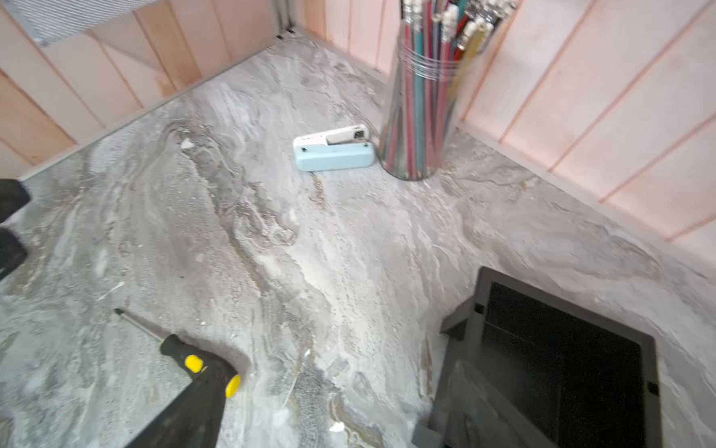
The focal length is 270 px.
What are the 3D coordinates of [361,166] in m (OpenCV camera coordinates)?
(0.004, -0.073, 0.367)

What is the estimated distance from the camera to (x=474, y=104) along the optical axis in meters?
0.44

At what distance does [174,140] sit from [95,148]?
0.385ft

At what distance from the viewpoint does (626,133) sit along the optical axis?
333 mm

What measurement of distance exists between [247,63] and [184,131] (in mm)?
182

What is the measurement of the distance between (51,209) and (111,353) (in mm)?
223

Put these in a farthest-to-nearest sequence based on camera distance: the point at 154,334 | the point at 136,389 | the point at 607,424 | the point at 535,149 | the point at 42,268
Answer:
the point at 535,149 > the point at 42,268 > the point at 154,334 > the point at 136,389 > the point at 607,424

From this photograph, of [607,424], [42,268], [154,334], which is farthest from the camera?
[42,268]

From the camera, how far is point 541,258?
0.32 m

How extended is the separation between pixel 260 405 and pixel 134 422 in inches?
4.37

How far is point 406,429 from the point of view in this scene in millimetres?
238

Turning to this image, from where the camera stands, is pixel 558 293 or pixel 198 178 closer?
pixel 558 293

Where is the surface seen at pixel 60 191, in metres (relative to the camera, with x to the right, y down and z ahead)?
(-0.407, -0.041, 0.346)

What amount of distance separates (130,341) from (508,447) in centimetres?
33.2

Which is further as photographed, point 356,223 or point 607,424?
point 356,223

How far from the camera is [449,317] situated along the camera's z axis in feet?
0.86

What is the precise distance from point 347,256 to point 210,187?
0.679 ft

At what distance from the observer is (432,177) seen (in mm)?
373

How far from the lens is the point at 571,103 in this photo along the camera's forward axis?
355mm

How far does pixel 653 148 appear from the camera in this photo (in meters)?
0.32

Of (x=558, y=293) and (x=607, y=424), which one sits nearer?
(x=607, y=424)

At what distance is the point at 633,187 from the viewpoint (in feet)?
1.17

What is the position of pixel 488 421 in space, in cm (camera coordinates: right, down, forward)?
(3.7, 5.2, 7.9)
